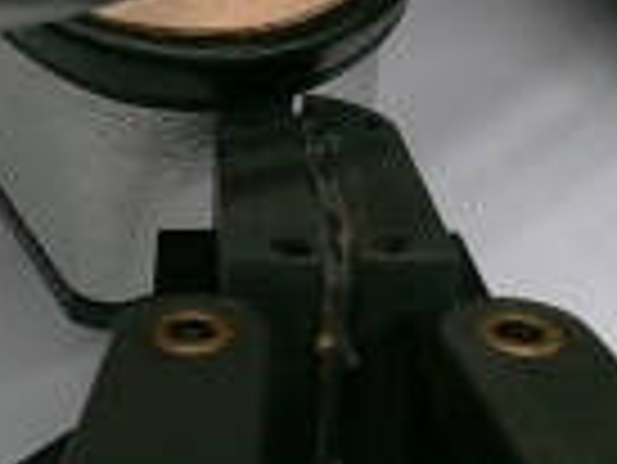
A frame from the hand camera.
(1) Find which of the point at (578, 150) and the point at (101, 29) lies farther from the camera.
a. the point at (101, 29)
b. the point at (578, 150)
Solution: b
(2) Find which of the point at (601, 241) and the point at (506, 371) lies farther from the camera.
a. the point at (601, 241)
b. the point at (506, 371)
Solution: a
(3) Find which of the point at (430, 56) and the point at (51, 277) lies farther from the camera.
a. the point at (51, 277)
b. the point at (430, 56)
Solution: b
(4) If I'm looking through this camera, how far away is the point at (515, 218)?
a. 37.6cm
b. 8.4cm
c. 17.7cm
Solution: c
